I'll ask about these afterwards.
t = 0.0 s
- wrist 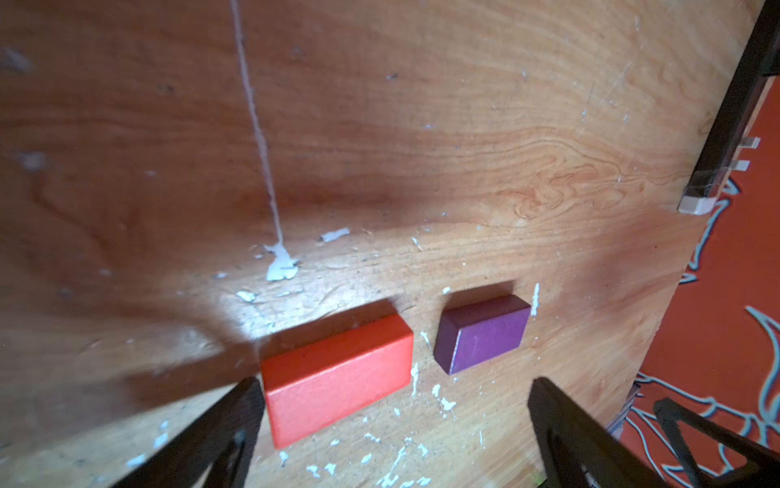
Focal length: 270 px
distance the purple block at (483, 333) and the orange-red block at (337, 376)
approximately 81mm

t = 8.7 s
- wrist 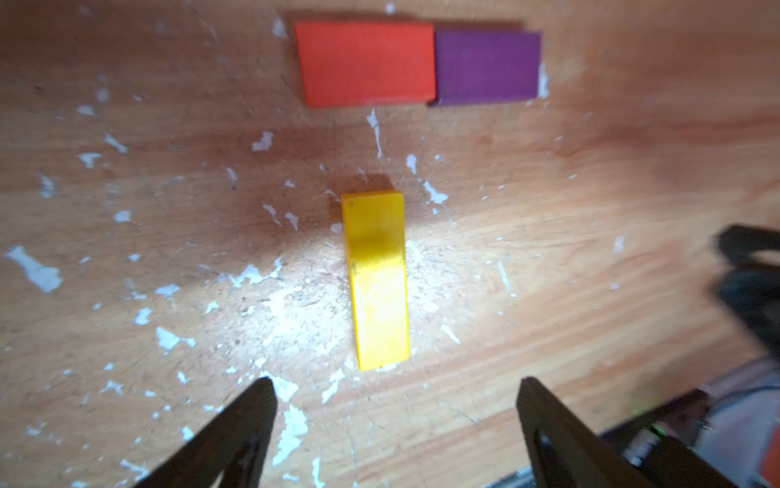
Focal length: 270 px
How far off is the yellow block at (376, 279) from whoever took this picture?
approximately 141mm

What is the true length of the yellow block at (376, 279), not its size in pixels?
approximately 91mm

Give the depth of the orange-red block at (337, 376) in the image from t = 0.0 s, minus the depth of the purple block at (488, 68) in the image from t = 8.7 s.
-32mm

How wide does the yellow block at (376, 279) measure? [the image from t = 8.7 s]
approximately 30mm

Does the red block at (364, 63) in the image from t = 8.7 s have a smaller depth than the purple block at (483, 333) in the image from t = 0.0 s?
yes

